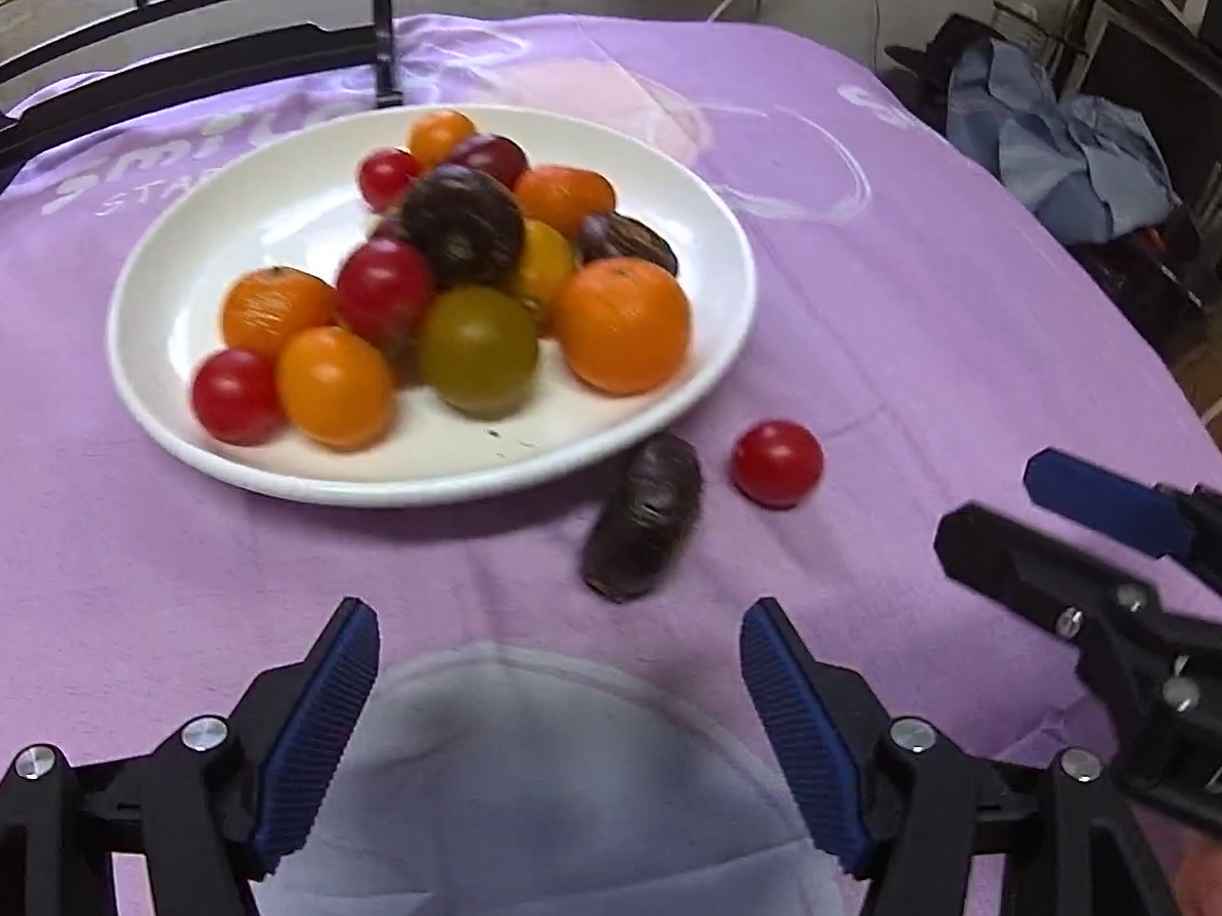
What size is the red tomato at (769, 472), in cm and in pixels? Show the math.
Real span ≈ 2.9 cm
Edges: (748, 499), (806, 428)
Span in pixels = √((806 - 748)² + (499 - 428)²) = 92 px
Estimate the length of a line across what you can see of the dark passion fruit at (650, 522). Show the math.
Real span ≈ 2.3 cm
Edges: (605, 500), (686, 541)
Span in pixels = √((686 - 605)² + (541 - 500)²) = 91 px
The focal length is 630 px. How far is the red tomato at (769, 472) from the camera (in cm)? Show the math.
Depth = focal length × real span / span in pixels = 630 × 2.9 / 92 = 19.9 cm
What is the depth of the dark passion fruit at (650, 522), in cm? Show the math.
Depth = focal length × real span / span in pixels = 630 × 2.3 / 91 = 15.9 cm
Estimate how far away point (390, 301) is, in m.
0.174
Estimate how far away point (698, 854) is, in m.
0.136
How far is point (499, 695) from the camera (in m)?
0.159
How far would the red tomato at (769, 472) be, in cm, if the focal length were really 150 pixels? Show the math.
Depth = focal length × real span / span in pixels = 150 × 2.9 / 92 = 4.7 cm
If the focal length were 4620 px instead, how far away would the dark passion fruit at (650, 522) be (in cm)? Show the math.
Depth = focal length × real span / span in pixels = 4620 × 2.3 / 91 = 116.8 cm
